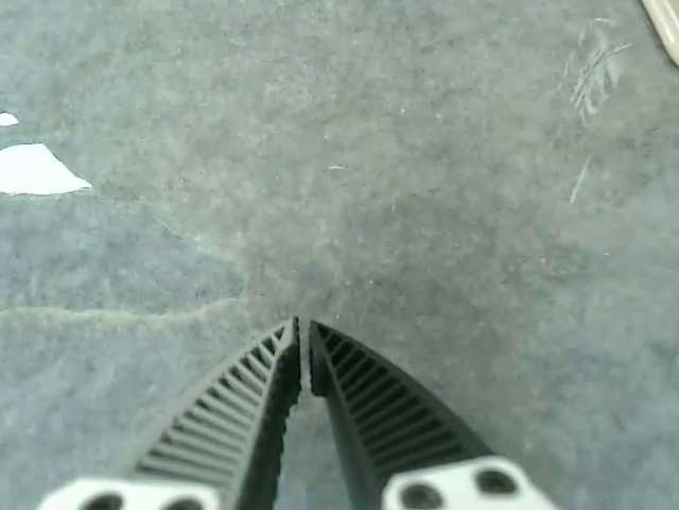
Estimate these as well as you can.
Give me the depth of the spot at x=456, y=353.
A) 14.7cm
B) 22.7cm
A
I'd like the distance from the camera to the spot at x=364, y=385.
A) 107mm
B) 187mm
A
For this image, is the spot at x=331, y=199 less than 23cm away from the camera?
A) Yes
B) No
A
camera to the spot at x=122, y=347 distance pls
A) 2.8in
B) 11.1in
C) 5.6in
C
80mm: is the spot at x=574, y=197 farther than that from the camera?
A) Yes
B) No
A
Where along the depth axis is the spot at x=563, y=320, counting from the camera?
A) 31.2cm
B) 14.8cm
B
